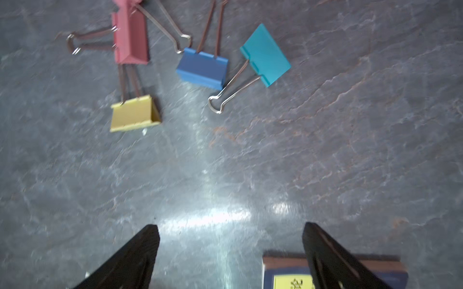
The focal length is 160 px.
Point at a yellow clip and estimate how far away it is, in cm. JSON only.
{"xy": [135, 113], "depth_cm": 19.0}
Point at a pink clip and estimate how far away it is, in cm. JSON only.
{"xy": [129, 21], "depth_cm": 17.1}
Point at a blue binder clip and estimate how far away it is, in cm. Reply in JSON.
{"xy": [262, 53], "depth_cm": 17.1}
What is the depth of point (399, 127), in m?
0.19
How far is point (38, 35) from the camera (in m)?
0.20
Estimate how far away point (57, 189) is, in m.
0.23
